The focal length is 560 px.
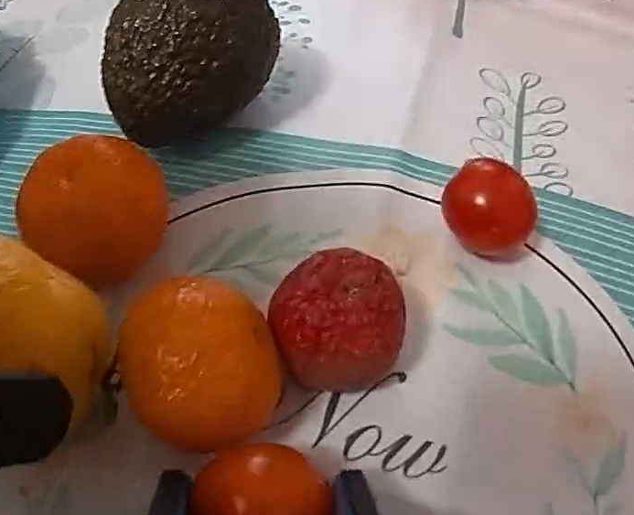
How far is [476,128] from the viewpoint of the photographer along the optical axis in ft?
0.653

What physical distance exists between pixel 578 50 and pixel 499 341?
16.8 centimetres

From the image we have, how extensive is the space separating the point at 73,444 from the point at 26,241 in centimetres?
6.0

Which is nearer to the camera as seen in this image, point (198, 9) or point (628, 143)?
point (198, 9)

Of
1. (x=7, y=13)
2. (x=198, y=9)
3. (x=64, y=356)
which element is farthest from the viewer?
(x=7, y=13)

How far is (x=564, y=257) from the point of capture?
0.163 metres

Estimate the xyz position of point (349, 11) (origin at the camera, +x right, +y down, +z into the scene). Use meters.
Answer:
(0.018, -0.120, 0.254)

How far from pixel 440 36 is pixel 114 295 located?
18.0cm

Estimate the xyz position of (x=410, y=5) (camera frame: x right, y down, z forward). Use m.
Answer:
(0.048, -0.127, 0.257)

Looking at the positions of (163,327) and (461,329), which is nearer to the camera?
(163,327)

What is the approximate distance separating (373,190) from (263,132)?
0.049m

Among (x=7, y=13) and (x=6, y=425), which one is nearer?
(x=6, y=425)

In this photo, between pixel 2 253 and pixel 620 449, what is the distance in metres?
0.159

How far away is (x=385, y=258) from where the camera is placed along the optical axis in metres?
0.165

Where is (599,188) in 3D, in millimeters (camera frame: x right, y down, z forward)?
(100, -27, 180)

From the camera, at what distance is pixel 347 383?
0.421 feet

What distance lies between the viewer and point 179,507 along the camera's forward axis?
0.318 feet

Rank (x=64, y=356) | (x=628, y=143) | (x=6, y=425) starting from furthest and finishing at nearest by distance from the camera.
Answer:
(x=628, y=143) > (x=64, y=356) > (x=6, y=425)

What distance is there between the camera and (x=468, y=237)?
15.5cm

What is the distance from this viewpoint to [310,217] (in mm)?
175

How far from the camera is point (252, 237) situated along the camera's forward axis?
17.2 centimetres

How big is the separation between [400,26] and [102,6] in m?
0.168

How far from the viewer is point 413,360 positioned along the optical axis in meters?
0.144
